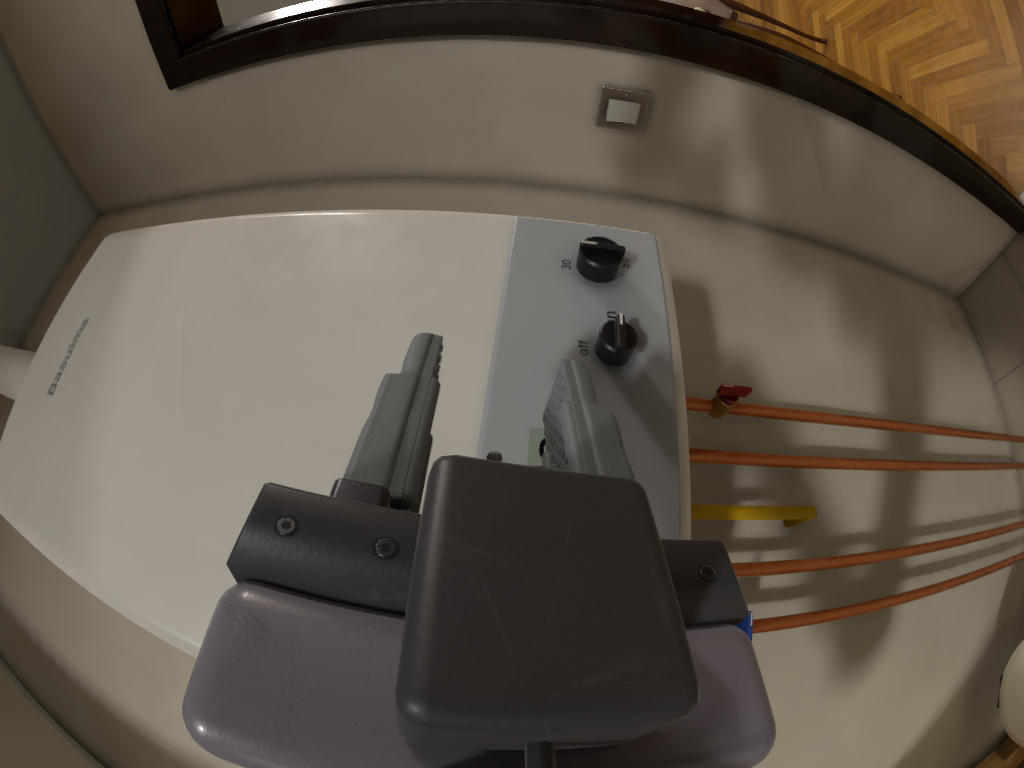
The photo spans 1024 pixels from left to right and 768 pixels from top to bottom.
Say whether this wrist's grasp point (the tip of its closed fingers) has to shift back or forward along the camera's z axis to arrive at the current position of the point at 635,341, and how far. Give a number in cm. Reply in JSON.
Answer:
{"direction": "forward", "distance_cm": 9.8}

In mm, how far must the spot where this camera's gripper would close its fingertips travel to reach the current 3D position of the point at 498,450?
93

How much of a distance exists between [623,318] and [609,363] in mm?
30

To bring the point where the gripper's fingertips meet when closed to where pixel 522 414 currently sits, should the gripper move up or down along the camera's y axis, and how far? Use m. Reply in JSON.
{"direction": "down", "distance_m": 0.021}

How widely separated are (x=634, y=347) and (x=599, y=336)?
23 millimetres

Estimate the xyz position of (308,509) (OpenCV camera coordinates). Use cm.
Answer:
(-3.6, 2.2, 6.6)

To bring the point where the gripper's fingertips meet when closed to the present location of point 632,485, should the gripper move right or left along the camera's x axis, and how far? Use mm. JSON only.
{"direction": "right", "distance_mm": 23}

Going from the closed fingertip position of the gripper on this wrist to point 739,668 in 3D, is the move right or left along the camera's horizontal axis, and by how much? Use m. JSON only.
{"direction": "right", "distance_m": 0.045}

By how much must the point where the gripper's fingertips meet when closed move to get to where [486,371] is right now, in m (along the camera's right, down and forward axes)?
(-0.010, -0.006, 0.112)

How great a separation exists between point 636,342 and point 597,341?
0.082ft

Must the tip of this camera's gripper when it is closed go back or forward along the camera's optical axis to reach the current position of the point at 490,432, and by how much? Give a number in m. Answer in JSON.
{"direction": "forward", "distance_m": 0.089}

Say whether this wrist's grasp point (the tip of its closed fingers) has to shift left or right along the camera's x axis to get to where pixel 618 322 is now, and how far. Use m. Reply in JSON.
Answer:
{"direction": "right", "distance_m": 0.073}

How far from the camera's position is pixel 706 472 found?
0.526 m

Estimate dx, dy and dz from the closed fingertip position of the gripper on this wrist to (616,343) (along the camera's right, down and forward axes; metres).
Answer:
(0.070, -0.022, 0.092)

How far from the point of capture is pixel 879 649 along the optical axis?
38.0 cm

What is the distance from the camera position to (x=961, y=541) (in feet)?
1.256

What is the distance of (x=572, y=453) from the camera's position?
112mm

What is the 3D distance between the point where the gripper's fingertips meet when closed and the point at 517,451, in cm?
9.4

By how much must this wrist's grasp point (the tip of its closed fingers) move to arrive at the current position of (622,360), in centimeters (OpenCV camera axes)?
(7.6, -1.3, 10.3)

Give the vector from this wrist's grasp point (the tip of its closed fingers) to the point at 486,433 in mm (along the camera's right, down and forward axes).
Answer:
(-9, 31, 89)
